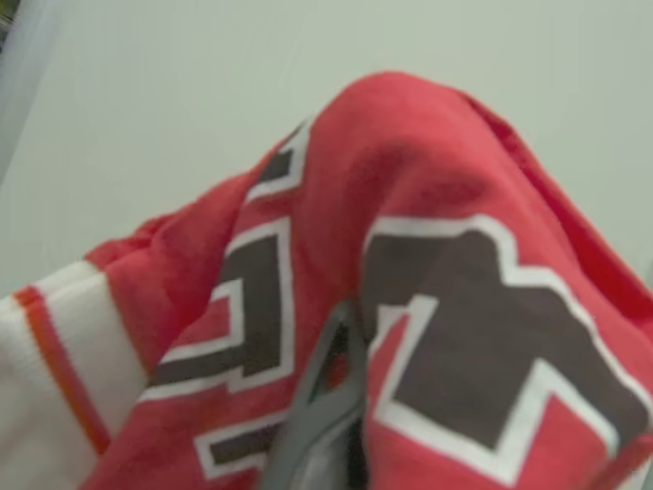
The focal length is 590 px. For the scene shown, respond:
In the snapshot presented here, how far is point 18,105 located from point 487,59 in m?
0.526

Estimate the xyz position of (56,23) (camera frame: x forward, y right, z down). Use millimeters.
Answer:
(503, -219, -180)

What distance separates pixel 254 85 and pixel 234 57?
31 mm

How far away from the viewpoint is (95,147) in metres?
0.534

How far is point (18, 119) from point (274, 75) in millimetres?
234

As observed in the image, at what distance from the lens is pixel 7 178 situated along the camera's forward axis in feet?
1.657

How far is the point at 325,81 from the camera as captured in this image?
63.3 cm

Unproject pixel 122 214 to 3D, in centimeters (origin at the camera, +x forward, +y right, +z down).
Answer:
(55.5, -18.7, -2.7)

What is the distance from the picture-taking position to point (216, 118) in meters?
0.583

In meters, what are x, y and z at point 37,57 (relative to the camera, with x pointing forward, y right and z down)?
(0.501, -0.234, -0.151)

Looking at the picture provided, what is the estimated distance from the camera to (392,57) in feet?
2.200

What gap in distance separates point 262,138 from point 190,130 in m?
0.074

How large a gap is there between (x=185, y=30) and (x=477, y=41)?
0.362m

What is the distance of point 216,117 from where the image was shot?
22.93 inches

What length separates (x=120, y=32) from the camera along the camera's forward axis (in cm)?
52.8

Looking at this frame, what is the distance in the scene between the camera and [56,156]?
521mm

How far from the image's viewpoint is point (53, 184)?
52.2 cm

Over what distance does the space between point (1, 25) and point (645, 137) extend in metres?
0.913
